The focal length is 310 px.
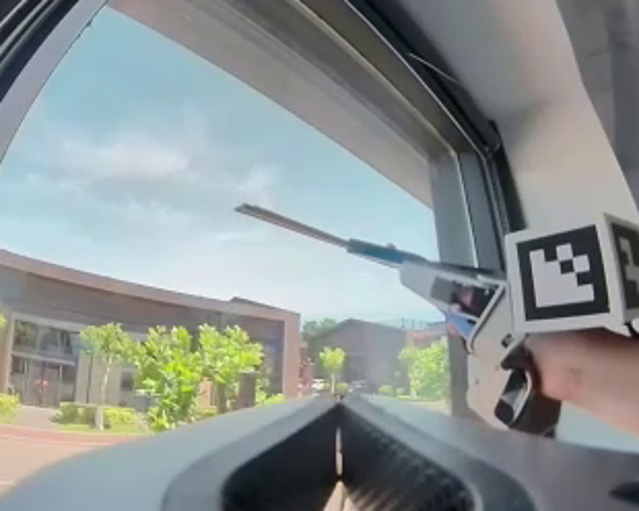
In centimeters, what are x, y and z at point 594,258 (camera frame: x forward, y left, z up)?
(13.7, -15.2, -0.3)

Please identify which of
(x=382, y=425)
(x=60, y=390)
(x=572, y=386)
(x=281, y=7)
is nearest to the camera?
(x=382, y=425)

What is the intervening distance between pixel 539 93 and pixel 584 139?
161 mm

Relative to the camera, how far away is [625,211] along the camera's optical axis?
483 millimetres

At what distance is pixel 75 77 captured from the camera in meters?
0.283

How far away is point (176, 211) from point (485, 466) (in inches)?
15.22

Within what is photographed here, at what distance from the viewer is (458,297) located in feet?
0.752

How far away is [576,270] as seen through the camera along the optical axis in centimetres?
14.6

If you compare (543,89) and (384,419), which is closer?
(384,419)

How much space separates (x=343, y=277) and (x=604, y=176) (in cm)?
62.9

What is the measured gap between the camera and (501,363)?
196mm

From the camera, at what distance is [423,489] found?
6.6 centimetres

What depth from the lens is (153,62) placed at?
34.6 centimetres

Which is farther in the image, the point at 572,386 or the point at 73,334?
the point at 73,334

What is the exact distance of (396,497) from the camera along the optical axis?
75mm

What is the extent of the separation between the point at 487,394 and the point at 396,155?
56.3cm

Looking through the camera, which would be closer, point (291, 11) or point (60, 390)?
point (60, 390)

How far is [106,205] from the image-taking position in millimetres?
312

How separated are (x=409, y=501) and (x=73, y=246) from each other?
373mm

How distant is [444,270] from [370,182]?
376mm

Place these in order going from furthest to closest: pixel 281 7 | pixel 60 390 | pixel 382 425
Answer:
pixel 281 7 > pixel 60 390 > pixel 382 425

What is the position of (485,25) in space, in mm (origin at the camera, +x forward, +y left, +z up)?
(480, -325, 456)

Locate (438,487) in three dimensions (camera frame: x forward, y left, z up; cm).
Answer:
(6.2, -2.7, -5.6)
